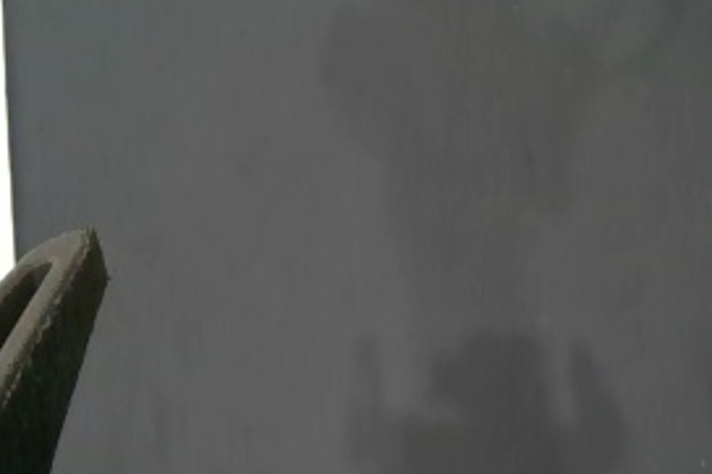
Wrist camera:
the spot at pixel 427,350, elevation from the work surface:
0.0 in
